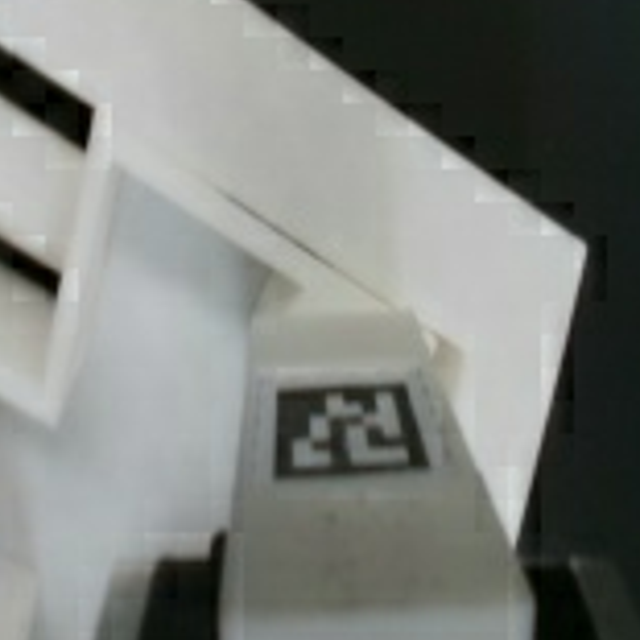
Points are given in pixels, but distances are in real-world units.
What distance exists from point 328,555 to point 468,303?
0.070m

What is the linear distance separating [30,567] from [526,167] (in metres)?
0.130

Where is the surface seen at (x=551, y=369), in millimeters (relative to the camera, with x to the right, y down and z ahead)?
(47, 6, 135)

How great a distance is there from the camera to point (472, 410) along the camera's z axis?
134 millimetres

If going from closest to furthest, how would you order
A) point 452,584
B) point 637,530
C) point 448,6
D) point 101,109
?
1. point 452,584
2. point 101,109
3. point 448,6
4. point 637,530

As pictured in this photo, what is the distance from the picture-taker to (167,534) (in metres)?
0.159

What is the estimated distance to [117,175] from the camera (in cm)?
13.7

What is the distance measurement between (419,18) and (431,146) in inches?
1.25

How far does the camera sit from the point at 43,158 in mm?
129

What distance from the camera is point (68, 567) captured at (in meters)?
0.157

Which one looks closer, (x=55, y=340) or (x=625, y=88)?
(x=55, y=340)

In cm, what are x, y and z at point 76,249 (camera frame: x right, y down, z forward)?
(-4.6, -0.8, 12.3)

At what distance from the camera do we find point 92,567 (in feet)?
0.519

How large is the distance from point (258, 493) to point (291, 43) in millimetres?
59

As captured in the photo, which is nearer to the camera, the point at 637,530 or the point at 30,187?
the point at 30,187

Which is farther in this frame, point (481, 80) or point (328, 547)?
point (481, 80)

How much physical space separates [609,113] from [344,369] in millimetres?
98

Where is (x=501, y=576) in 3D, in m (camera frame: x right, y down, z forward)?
(0.018, 0.014, 0.067)

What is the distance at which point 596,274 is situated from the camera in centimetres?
16.4

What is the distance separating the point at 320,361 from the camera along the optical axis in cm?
9.6

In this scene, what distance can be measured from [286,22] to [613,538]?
11.5 cm

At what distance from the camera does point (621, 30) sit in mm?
156

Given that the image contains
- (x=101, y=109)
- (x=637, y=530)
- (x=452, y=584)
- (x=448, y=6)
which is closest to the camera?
(x=452, y=584)
